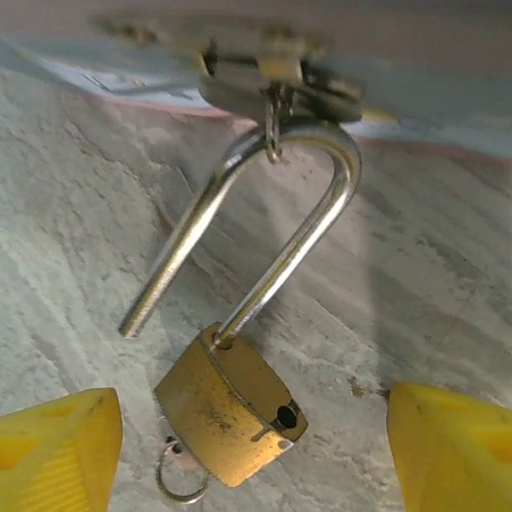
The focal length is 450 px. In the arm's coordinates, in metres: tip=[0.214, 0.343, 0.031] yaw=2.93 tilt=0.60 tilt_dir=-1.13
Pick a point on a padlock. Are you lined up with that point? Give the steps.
Padlock: at (220, 411)
Spot straight below the gripper: (255, 407)
Error right in the image ≈ -0.004 m
Error up in the image ≈ 0.001 m
Image right, in the arm's axes = (cos(yaw), sin(yaw)) = (cos(2.93), sin(2.93)) = (-0.978, 0.210)
Image up, in the arm's axes = (-sin(yaw), cos(yaw)) = (-0.210, -0.978)
Move = error right × image right + error up × image up = -0.004 × (-0.978, 0.210) + 0.001 × (-0.210, -0.978) = (0.004, -0.002) m
New position = tip + move = (0.214, 0.343) + (0.004, -0.002) = (0.218, 0.341) m
Distance to move = √(0.004² + (-0.002)²) = 0.004 m
Lined up (within 0.02 m)? 0.004 < 0.02, so yes
